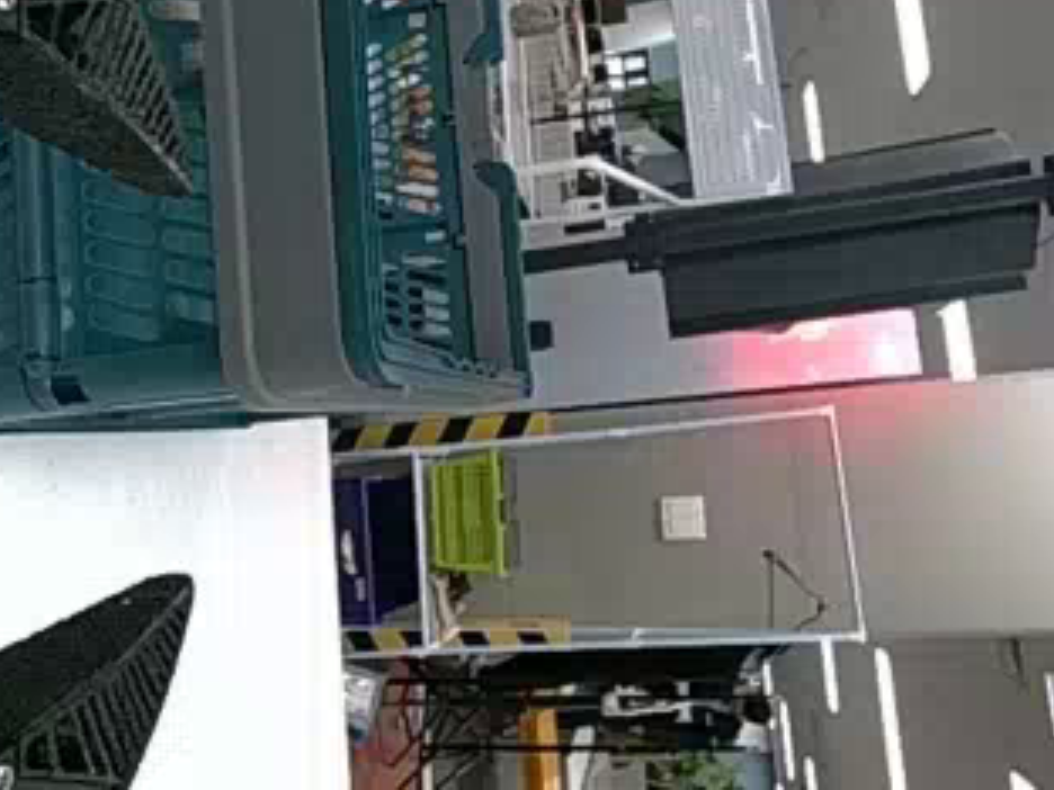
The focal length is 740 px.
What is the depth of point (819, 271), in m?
1.502
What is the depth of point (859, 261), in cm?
148.2
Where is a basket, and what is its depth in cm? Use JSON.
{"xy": [464, 481], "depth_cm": 202.4}
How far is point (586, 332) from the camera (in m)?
2.292
